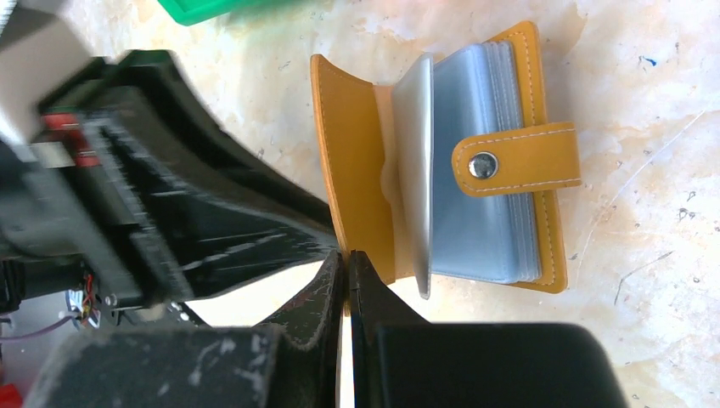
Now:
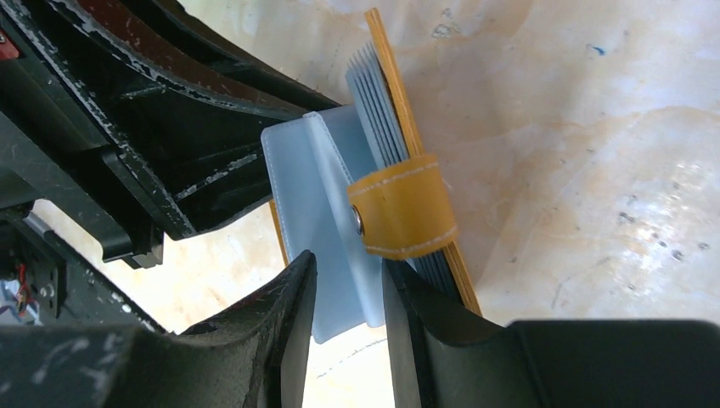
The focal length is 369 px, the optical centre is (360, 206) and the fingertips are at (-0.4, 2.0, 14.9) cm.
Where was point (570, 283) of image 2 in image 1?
[630, 278]
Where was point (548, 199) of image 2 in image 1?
[607, 197]
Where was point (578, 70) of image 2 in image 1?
[631, 80]
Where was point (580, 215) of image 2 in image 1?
[639, 212]
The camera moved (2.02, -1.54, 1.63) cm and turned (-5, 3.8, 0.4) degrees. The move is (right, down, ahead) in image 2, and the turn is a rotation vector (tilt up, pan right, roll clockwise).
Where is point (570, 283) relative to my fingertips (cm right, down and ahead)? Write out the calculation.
In image 1: (630, 278)
Lens distortion: small
Corrected for the turn = (630, 278) rotated by (5, -3.8, -0.4) degrees = (591, 241)
Parallax in y = 241 - 283 = -42 px
Pixels from centre = 241 - 206 = 35 px
Depth = (focal length · move down - pixels from centre · move ahead) / parallax = (369 · (-1.54) - 35 · 1.63) / (-42) = (-568.26 - 57.05) / (-42) = -625.31 / (-42) = 14.9 cm
Right of the camera = (x - centre x) · depth / focal length = (570 - 360) · 14.9 / 369 = 8.5 cm
Down from the camera = (y - centre y) · depth / focal length = (283 - 206) · 14.9 / 369 = 3.1 cm
Offset = (right, down, depth) - fingertips = (8.5, 3.1, 14.9) - (-0.4, 2.0, 14.9) = (8.9, 1.1, 0.0) cm
Would closing now pinch that exact spot? no
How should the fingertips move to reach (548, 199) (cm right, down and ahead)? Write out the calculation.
In image 1: (607, 197)
Lens distortion: small
Corrected for the turn = (607, 197) rotated by (5, -3.8, -0.4) degrees = (574, 164)
Parallax in y = 164 - 199 = -35 px
Pixels from centre = 164 - 206 = -42 px
Depth = (focal length · move down - pixels from centre · move ahead) / parallax = (369 · (-1.54) - (-42) · 1.63) / (-35) = (-568.26 - (-68.46)) / (-35) = -499.8 / (-35) = 14.3 cm
Right of the camera = (x - centre x) · depth / focal length = (548 - 360) · 14.3 / 369 = 7.3 cm
Down from the camera = (y - centre y) · depth / focal length = (199 - 206) · 14.3 / 369 = -0.3 cm
Offset = (right, down, depth) - fingertips = (7.3, -0.3, 14.3) - (-0.4, 2.0, 14.9) = (7.7, -2.3, -0.6) cm
Would closing now pinch that exact spot? no
